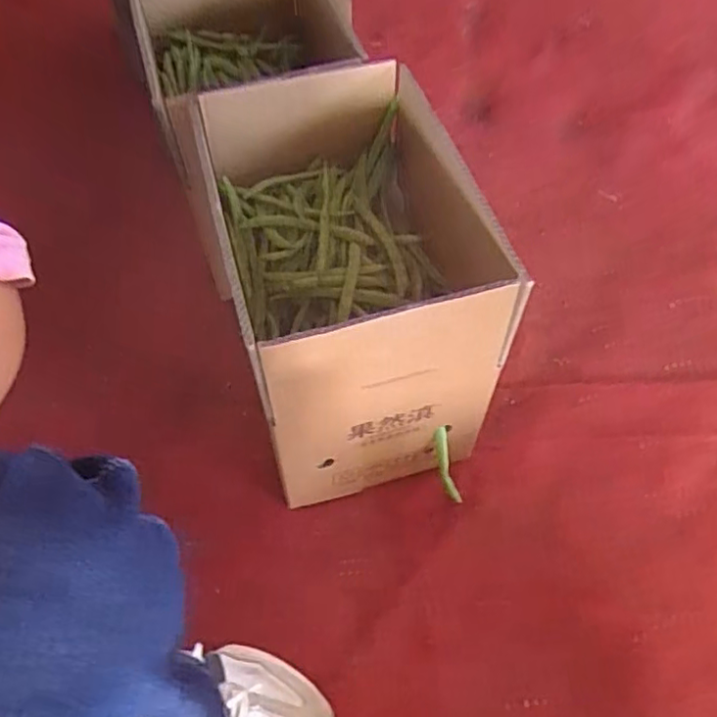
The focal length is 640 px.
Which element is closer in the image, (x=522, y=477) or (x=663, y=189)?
(x=522, y=477)

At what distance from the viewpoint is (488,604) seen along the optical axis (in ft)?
2.054

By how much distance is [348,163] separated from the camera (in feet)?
2.209

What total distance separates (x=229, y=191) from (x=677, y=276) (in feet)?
1.996

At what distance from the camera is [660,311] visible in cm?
82.9

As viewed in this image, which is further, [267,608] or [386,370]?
[267,608]

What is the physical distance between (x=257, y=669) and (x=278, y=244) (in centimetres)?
39.1

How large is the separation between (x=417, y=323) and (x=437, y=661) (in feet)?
1.121

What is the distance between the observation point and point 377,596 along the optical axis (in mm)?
630

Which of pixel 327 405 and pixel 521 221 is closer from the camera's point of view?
pixel 327 405

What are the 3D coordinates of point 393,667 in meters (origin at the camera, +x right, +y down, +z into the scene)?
(0.032, 0.289, 0.594)

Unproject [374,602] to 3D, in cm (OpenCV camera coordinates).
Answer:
(1.6, 24.1, 62.6)

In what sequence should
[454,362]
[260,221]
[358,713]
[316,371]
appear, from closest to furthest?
[316,371], [454,362], [358,713], [260,221]

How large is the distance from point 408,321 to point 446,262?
183 mm

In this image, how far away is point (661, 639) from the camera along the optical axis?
1.988ft

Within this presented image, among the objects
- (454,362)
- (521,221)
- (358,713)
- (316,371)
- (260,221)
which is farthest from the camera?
(521,221)

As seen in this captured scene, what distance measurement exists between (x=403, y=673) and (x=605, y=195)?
716 mm

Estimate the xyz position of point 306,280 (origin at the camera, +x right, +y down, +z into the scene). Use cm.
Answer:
(-4.9, -7.2, 59.0)

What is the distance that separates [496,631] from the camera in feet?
2.011

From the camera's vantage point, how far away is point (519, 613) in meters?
0.621

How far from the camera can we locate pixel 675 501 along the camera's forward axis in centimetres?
68.9

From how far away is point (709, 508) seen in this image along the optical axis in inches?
27.04

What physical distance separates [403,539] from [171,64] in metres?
0.673
